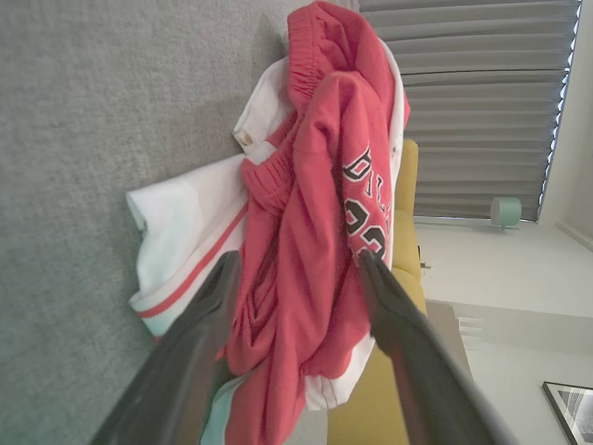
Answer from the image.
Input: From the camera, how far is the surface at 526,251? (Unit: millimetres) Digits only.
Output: 2563
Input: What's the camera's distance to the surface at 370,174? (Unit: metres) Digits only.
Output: 0.13
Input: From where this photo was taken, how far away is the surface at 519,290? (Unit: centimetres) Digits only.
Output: 197
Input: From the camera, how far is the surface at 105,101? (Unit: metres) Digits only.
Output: 0.09
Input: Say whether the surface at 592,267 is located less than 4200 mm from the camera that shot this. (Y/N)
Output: Y
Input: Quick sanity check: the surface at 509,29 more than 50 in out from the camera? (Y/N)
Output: Y
